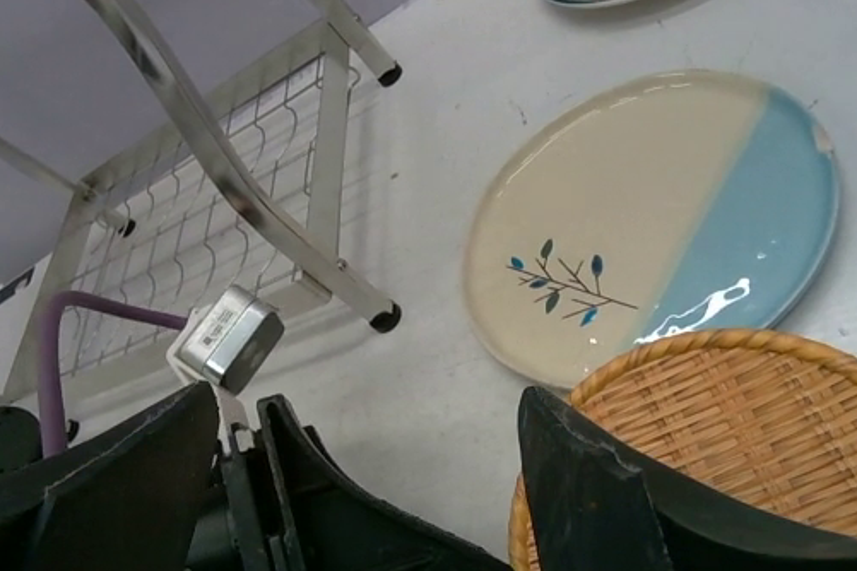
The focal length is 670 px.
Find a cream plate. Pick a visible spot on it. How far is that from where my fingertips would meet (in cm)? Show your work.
Where the fingertips would meet: pixel (365, 403), depth ~ 14.9 cm
Cream plate: pixel (669, 207), depth ~ 36.4 cm
Ahead = object depth - fingertip depth = 36.4 - 14.9 = 21.5 cm
Right of the fingertips ~ 15.6 cm
Down from the fingertips ~ -8.2 cm
Total distance = sqrt(ahead**2 + right**2 + down**2) = sqrt(21.5**2 + 15.6**2 + (-8.2)**2) = 27.8 cm
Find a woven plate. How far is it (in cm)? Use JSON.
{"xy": [775, 419], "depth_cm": 27.9}
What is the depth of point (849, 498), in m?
0.253
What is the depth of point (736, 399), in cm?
29.1
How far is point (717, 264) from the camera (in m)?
0.331
